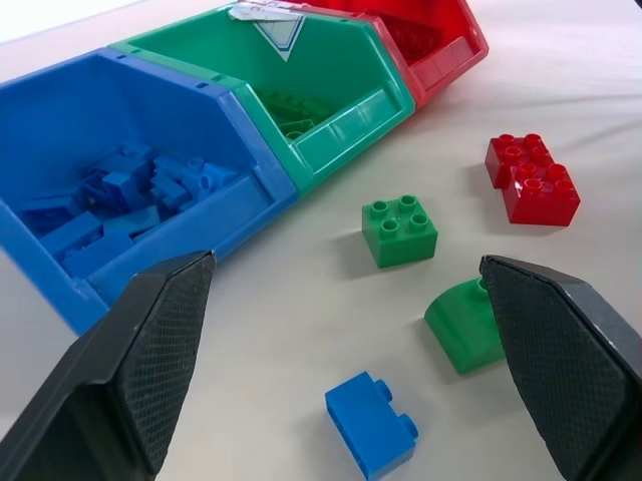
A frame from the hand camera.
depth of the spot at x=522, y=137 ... 0.278 m
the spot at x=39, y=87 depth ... 0.231 m
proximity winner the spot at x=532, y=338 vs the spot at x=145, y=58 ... the spot at x=532, y=338
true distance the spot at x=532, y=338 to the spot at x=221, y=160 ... 0.188 m
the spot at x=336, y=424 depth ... 0.144 m
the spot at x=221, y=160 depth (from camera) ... 0.225 m
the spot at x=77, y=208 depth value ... 0.243 m
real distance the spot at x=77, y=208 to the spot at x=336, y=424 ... 0.204 m
